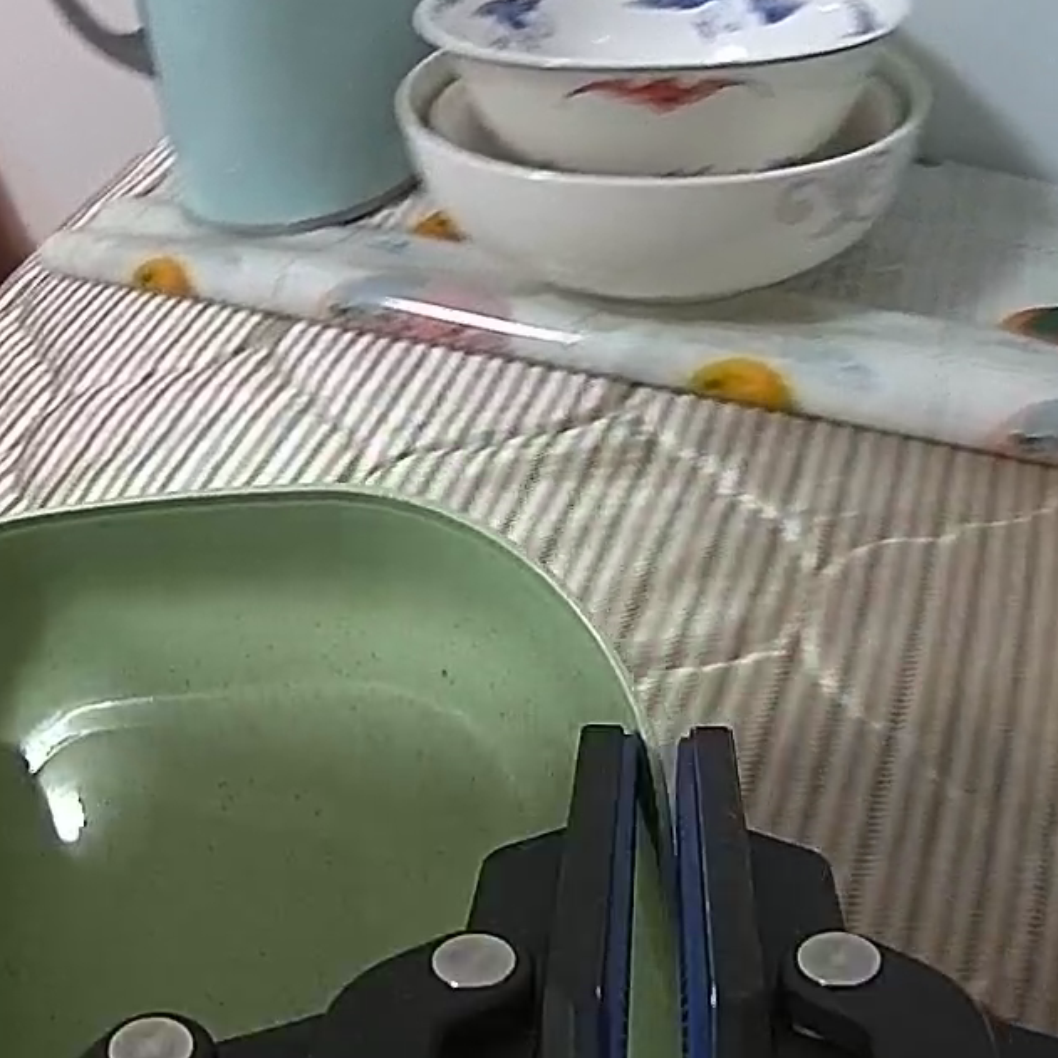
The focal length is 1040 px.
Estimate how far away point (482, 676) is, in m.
0.142
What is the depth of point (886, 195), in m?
0.336
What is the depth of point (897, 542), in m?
0.308
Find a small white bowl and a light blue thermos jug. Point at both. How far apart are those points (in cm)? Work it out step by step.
Small white bowl: pixel (656, 240), depth ≈ 31.5 cm
Light blue thermos jug: pixel (275, 44), depth ≈ 36.9 cm
Offset across the image ≈ 18.5 cm
Depth offset = 36.9 - 31.5 = 5.4 cm
Straight-line distance = √(offset across the image² + depth offset²) = √(18.5² + 5.4²) = 19.3 cm
